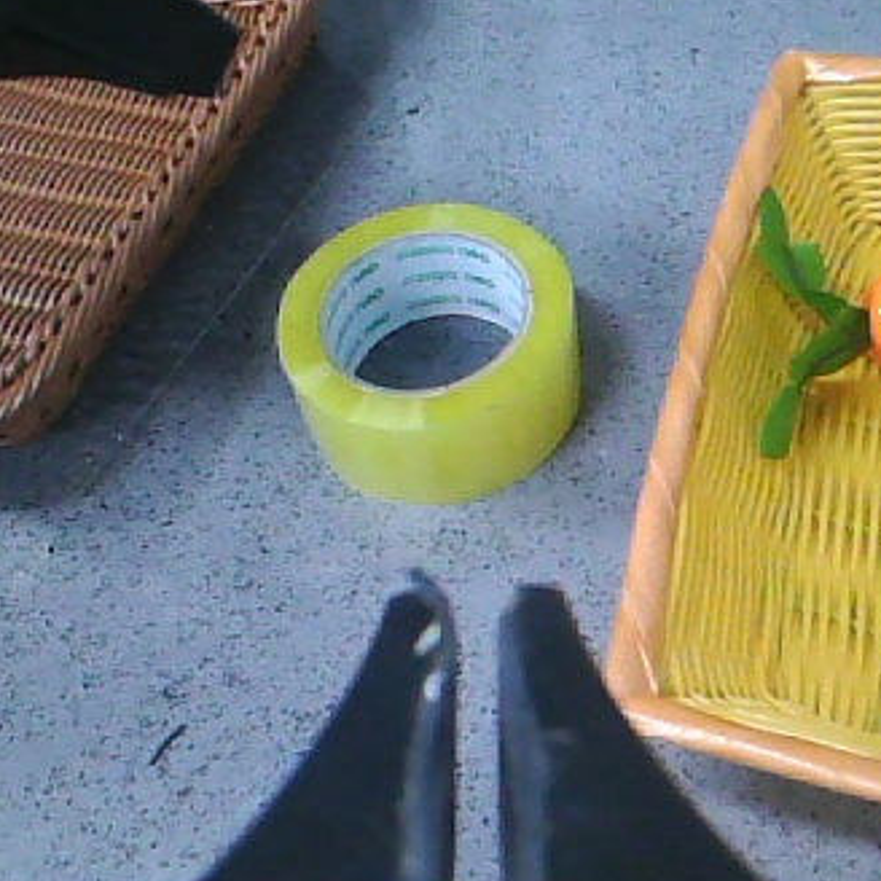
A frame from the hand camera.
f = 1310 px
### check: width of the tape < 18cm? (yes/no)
Yes

